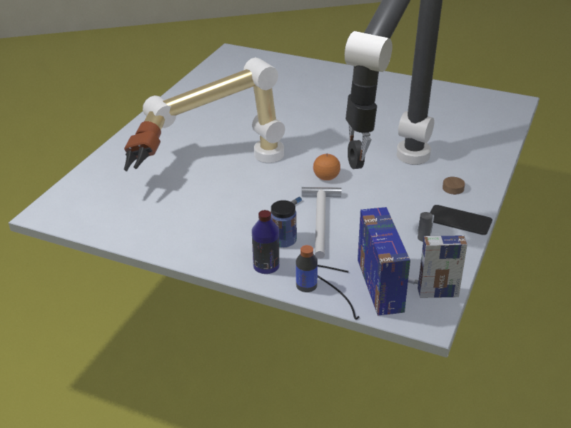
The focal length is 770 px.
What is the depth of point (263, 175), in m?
2.244
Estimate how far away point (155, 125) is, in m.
2.126
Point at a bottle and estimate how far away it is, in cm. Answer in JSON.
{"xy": [306, 269], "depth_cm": 179.0}
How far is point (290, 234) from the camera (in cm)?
194.3
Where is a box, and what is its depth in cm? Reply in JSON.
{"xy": [442, 266], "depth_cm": 175.5}
